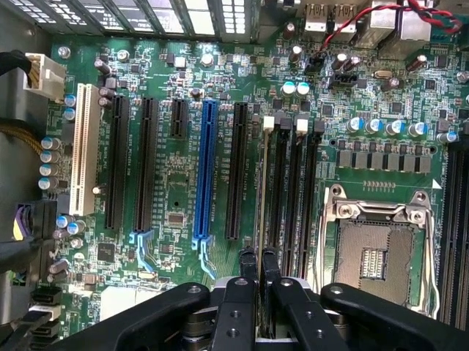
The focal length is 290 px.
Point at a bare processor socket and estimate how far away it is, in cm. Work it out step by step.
Position in the image: (374, 259)
Edges: (317, 246), (433, 254)
Size in the image = sqrt((433 - 317)^2 + (254 - 246)^2) = 116 px
Real size: about 7.6 cm
Depth = focal length * real size / size in the image = 290 * 7.6 / 116 = 19.0 cm
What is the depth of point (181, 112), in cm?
18.7
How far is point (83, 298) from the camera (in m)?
0.200
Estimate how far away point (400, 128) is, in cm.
18.3
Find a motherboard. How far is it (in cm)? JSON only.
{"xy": [172, 187], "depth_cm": 19.7}
